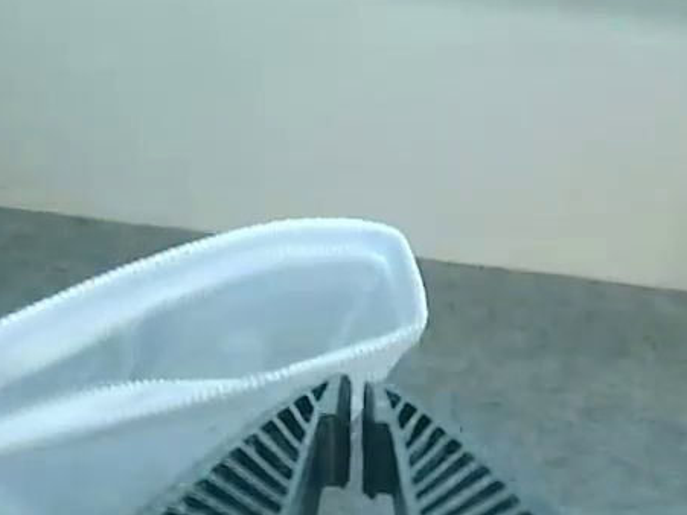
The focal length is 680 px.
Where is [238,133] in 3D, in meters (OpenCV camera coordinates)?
(-0.077, -0.092, 0.520)

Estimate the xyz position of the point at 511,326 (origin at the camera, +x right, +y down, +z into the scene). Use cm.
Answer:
(11.8, 4.9, 47.7)

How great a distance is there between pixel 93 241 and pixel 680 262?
45.3cm

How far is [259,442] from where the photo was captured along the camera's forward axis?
4.32 inches

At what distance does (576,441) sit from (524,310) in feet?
0.42

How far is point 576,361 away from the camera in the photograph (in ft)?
1.46

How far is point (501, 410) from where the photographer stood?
403mm

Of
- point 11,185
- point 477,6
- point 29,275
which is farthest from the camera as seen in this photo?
point 11,185

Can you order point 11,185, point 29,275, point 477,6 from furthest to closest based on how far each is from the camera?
point 11,185
point 29,275
point 477,6

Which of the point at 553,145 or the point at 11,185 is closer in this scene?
the point at 553,145

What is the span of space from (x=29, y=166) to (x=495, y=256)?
1.216 ft

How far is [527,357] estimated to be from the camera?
448 mm

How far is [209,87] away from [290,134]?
6.5 cm

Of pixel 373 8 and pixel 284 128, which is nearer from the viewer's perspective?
pixel 373 8

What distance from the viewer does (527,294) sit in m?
0.51

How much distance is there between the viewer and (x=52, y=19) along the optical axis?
19.47 inches

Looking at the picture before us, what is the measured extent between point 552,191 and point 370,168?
0.14m

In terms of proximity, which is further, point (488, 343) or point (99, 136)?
point (99, 136)

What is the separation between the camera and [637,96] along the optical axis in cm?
46.1

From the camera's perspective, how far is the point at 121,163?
54.7 cm

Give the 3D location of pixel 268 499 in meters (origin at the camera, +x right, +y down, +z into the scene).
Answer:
(-0.010, 0.034, 0.097)

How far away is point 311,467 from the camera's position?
0.356 ft

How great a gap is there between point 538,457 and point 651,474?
6.2cm
